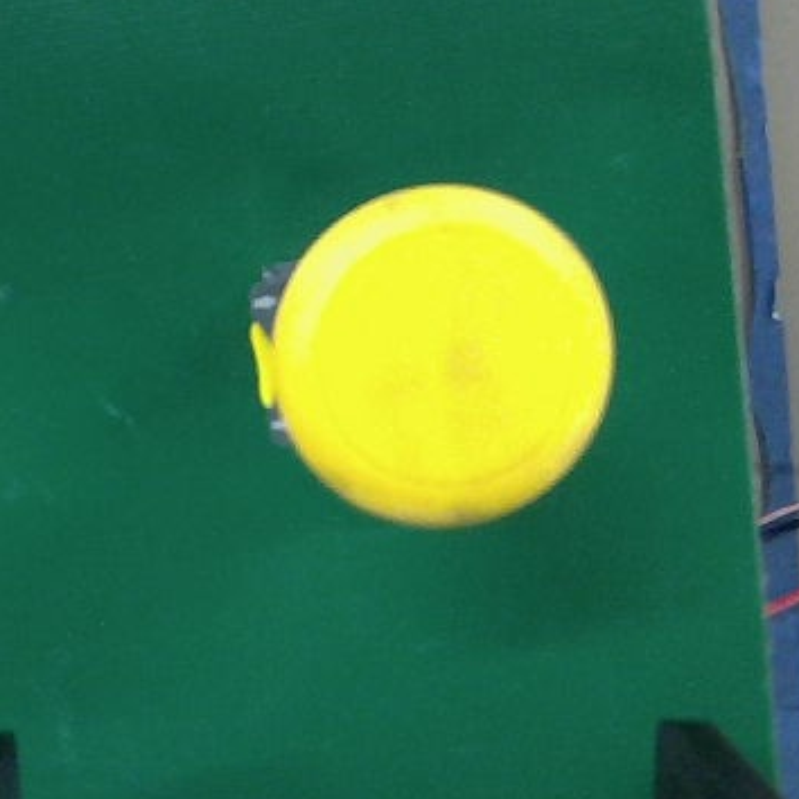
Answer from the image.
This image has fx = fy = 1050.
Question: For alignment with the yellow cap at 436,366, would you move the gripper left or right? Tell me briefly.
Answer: Right.

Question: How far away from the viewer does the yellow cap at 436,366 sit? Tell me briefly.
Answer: Estimated at 5 in.

